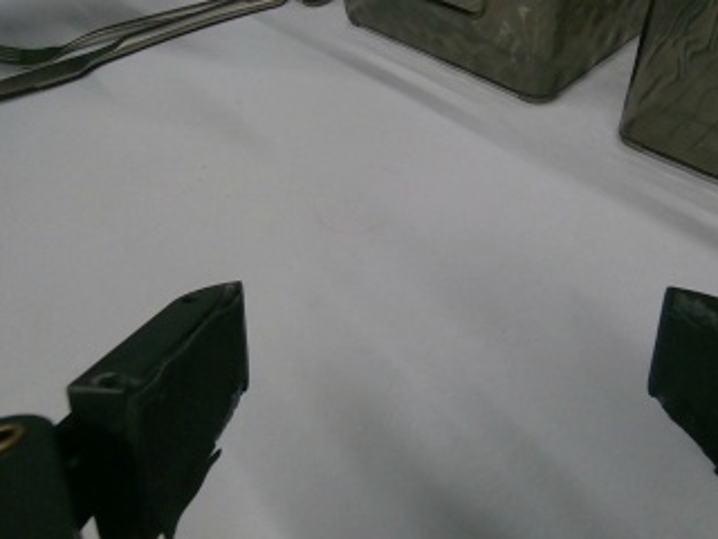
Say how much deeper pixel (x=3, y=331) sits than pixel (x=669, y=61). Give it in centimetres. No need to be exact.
4 cm
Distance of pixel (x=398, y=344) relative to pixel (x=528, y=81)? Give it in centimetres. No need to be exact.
14 cm
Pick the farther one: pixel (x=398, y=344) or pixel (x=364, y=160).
Pixel (x=364, y=160)
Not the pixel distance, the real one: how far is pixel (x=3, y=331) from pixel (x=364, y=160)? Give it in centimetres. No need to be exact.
16 cm
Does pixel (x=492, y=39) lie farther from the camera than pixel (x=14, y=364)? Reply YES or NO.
YES
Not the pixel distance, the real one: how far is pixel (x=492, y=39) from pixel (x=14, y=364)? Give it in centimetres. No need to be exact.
23 cm
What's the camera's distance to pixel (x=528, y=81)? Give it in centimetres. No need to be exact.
21 cm
